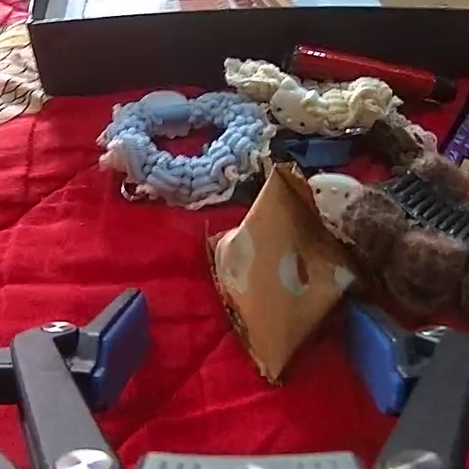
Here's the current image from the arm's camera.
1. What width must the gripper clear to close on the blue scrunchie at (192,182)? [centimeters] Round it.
6 centimeters
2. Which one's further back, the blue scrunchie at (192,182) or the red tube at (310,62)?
the red tube
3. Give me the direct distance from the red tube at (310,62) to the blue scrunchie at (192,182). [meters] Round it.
0.08 meters
